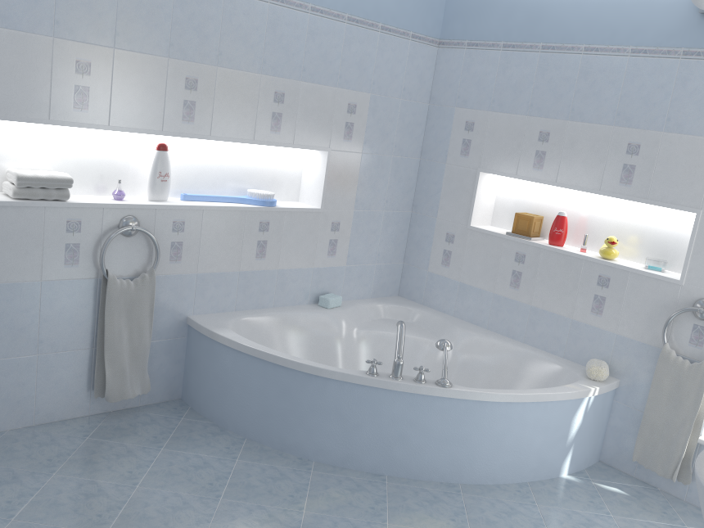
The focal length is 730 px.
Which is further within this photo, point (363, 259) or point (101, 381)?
point (363, 259)

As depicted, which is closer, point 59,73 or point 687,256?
point 59,73

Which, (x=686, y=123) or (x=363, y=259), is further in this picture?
(x=363, y=259)

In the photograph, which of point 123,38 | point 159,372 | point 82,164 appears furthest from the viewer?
point 159,372

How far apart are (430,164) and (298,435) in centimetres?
197

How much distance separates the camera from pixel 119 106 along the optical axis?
314cm

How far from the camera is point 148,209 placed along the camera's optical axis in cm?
335

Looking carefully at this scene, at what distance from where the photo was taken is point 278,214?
3869 mm

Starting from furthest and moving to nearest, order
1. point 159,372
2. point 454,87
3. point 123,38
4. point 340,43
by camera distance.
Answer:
point 454,87 → point 340,43 → point 159,372 → point 123,38

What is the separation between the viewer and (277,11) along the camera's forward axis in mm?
3566

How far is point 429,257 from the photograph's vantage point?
4494 millimetres

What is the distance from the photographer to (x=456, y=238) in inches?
171

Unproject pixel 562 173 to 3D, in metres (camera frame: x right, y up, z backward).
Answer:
(1.10, 0.48, -3.81)

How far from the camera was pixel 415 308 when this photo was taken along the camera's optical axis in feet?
14.6

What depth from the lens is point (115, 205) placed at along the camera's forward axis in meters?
3.23

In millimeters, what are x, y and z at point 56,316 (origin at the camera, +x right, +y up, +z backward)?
(-1293, -229, -3171)

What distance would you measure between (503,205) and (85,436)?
261 centimetres

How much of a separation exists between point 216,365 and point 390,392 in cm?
88

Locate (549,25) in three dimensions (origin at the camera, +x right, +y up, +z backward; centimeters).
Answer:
(104, 125, -384)

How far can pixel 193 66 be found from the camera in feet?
10.9

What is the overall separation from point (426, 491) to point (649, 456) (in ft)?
3.74

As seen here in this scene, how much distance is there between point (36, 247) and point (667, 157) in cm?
286

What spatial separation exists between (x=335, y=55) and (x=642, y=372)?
2.25m
